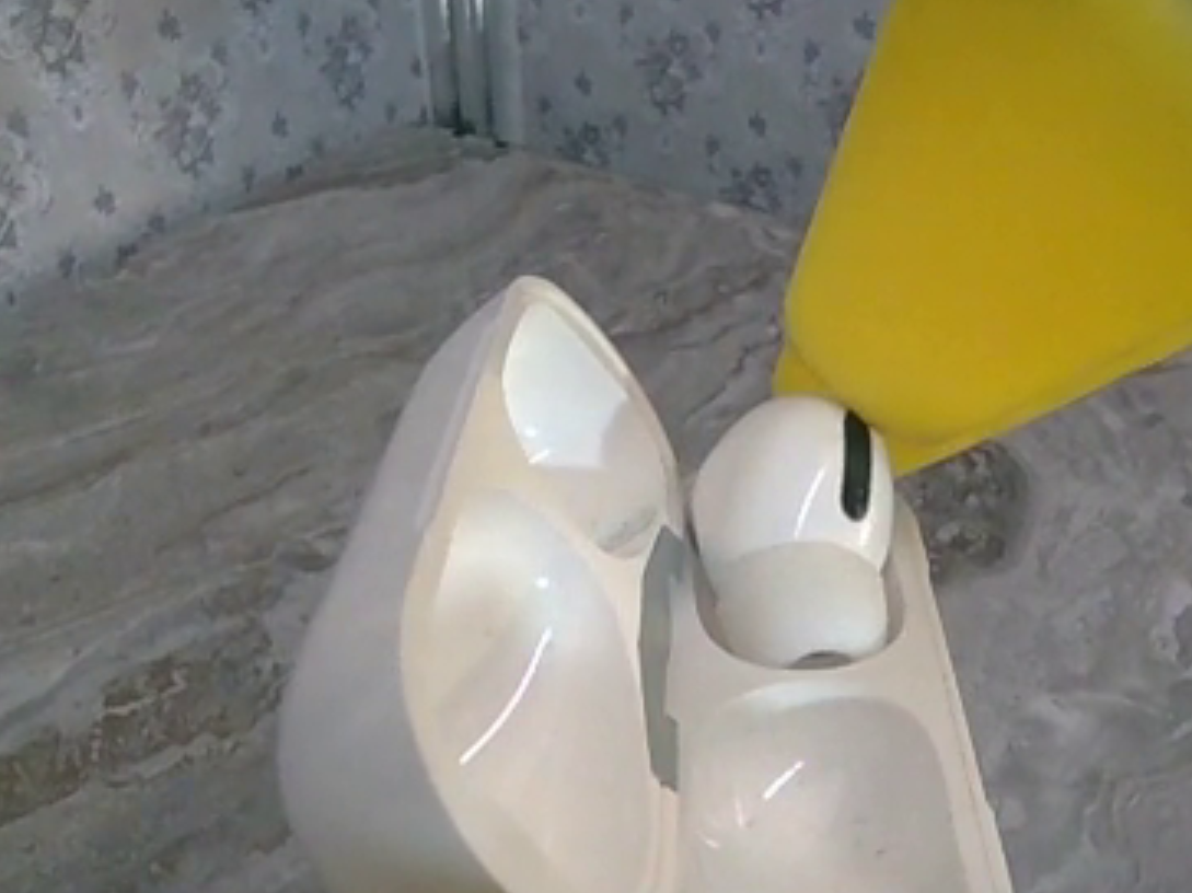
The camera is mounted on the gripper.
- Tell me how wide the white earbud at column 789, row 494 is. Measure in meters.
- About 0.014 meters.
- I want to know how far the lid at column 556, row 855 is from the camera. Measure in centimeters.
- It's about 6.3 centimeters away.
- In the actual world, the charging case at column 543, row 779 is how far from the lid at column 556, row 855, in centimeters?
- Close to 0.5 centimeters.
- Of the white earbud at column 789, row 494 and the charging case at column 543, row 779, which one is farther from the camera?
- My answer is the white earbud.
